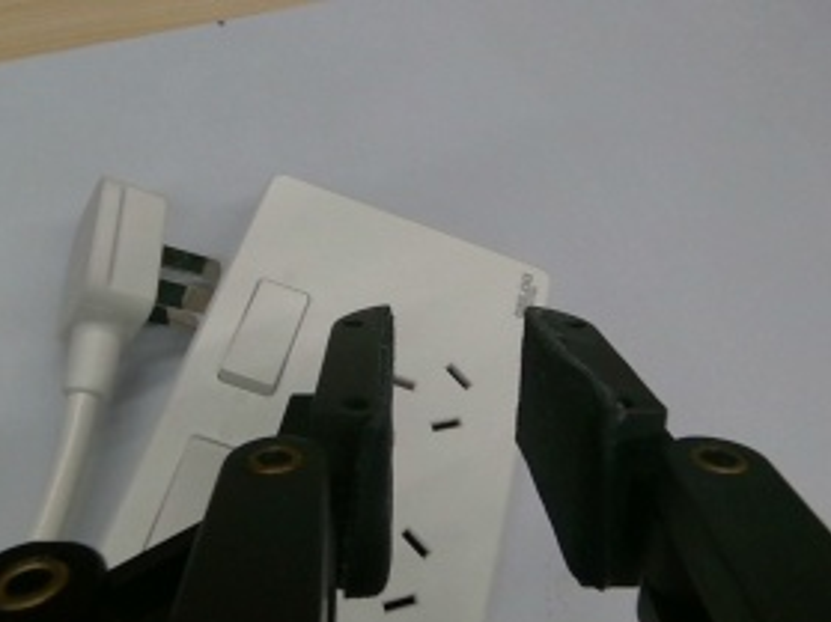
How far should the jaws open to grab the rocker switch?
1.4 centimetres
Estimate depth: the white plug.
15.2 centimetres
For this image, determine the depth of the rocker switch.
16.2 centimetres
